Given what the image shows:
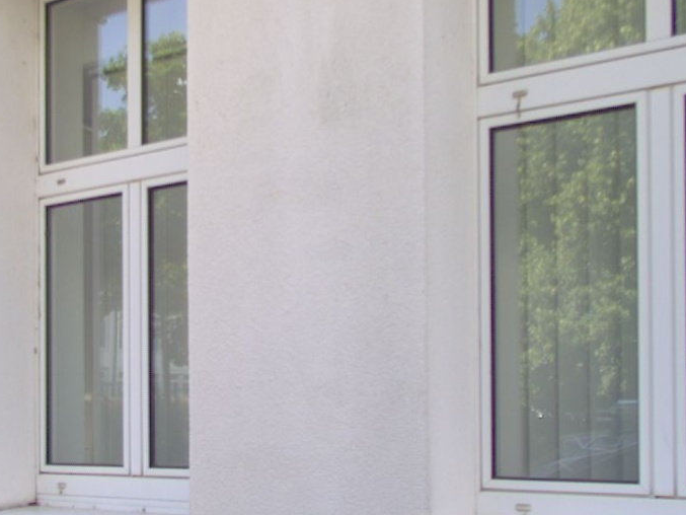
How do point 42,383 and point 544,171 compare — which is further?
point 42,383

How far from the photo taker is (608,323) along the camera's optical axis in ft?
11.9

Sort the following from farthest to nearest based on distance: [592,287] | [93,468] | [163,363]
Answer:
[93,468] > [163,363] > [592,287]

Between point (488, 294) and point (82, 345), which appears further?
point (82, 345)

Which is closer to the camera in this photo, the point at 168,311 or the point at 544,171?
the point at 544,171

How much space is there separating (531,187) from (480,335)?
2.00 ft

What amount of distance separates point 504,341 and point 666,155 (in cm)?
88

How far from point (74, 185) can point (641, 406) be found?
2.41 metres

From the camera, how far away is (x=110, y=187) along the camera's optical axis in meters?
4.17

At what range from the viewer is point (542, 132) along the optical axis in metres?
3.70

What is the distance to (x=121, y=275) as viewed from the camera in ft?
15.6

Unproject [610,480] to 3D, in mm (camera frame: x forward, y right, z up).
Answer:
(3582, 915, -750)

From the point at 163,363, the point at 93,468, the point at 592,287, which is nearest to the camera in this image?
the point at 592,287

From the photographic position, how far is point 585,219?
375 centimetres

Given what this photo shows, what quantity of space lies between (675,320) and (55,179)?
2587mm

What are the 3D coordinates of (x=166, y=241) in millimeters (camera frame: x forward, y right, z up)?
(4170, -733, 67)

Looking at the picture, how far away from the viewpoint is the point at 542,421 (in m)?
3.55

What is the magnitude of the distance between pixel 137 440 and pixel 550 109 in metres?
2.43

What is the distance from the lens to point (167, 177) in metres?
4.01

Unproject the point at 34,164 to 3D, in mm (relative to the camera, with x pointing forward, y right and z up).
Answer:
(4364, -1348, 401)

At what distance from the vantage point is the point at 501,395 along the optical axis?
3.26 metres

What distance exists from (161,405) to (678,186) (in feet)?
6.70

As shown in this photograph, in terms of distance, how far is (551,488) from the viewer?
3.19 m
